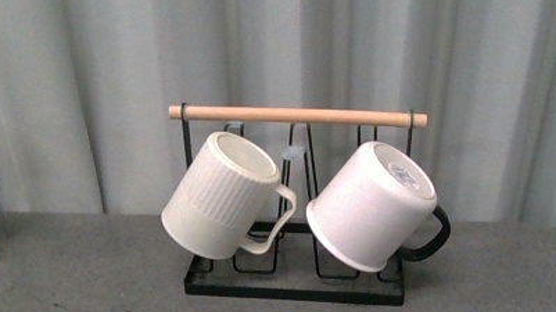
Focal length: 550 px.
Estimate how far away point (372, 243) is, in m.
0.488
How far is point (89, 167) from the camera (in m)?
0.696
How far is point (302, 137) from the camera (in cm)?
56.8
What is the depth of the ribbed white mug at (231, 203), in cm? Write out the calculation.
Real size: about 11.6 cm
Edges: (197, 255), (265, 153)
Apparent size = sqrt((265 - 197)^2 + (255 - 153)^2) = 123 px
Depth = focal length * real size / apparent size = 550 * 11.6 / 123 = 51.9 cm
